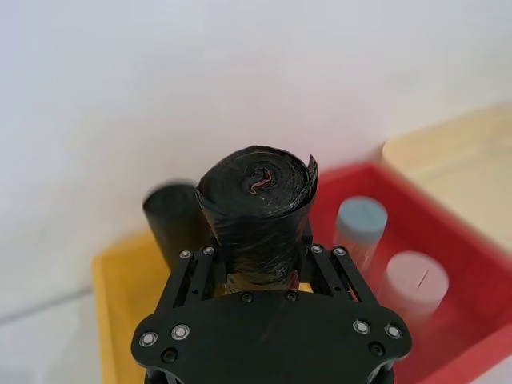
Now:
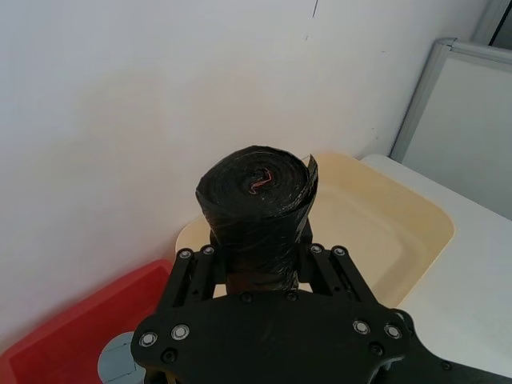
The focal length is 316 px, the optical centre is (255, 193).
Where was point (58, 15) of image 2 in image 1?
out of view
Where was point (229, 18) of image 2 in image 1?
out of view
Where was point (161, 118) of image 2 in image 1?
out of view
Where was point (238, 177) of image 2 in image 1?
moved
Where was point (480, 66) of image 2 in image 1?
out of view
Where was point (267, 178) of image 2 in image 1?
moved
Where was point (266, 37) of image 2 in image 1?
out of view
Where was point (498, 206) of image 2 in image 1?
out of view
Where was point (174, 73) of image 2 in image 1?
out of view
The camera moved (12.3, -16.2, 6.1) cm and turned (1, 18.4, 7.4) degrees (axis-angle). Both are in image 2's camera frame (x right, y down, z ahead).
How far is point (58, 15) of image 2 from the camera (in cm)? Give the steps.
Same point in image 1: out of view, so can't triangulate
Depth by eye ≈ 20.7 cm
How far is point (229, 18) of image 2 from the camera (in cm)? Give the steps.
Same point in image 1: out of view, so can't triangulate
Depth by eye ≈ 29.6 cm
